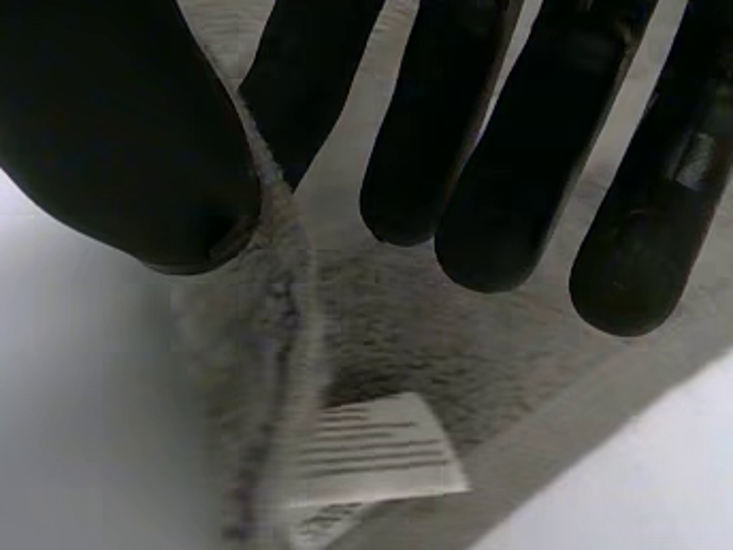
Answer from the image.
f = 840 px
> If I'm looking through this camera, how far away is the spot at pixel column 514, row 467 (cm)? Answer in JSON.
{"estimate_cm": 20.0}
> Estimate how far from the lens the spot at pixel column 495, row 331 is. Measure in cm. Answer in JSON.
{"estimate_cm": 21.6}
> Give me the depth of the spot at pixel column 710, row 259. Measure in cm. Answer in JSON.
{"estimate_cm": 27.5}
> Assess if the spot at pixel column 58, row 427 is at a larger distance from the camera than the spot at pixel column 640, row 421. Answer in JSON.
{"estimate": false}
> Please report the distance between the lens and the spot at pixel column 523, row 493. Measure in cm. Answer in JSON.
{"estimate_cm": 19.8}
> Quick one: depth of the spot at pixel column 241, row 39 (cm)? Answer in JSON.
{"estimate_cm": 21.9}
